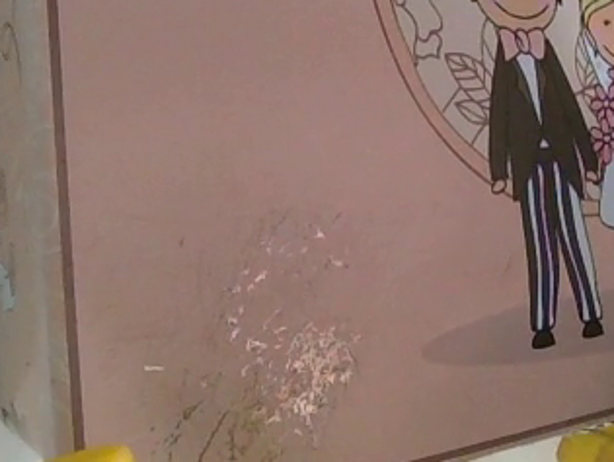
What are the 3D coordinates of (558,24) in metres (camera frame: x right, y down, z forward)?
(0.056, -0.046, 0.167)

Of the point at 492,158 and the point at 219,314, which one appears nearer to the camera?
the point at 219,314

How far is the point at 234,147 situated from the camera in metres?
0.13

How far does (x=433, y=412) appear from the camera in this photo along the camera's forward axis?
0.14 m

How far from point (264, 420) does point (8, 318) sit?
0.07 m

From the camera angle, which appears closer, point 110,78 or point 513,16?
point 110,78

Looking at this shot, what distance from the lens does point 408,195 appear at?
14.4 centimetres

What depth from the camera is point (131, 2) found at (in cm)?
12.2

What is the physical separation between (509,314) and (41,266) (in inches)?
3.47

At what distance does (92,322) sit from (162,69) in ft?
0.14

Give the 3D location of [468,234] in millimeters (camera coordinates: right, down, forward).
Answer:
(32, 1, 149)

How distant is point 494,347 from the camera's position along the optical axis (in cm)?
14.9

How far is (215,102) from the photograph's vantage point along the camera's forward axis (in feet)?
0.42

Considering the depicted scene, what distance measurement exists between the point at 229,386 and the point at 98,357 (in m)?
0.02

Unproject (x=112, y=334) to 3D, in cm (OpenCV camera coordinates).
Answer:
(-2.9, 1.5, 11.6)

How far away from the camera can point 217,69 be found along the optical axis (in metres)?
0.13

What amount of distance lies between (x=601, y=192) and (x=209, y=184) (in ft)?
0.30

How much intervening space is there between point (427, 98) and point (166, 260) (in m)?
0.06

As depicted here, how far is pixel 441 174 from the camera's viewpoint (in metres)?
0.15

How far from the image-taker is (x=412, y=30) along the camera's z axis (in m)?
0.15

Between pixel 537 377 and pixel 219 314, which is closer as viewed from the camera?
pixel 219 314
